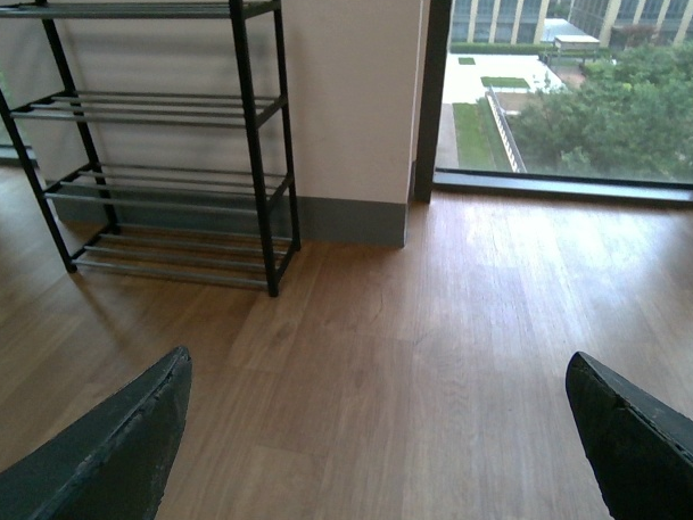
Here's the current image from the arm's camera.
What distance separates the surface at (341,418) from the camera? -> about 69.8 cm
What distance separates the surface at (530,141) from the camera? -> about 136.9 cm
What distance separates the surface at (87,426) from the camera? -> about 7.1 cm
What distance separates the surface at (230,461) from the camera? -> about 63.6 cm
What distance separates the surface at (446,58) from the camera? -> about 115.1 cm
What distance separates the surface at (634,58) from the camera? -> about 122.1 cm
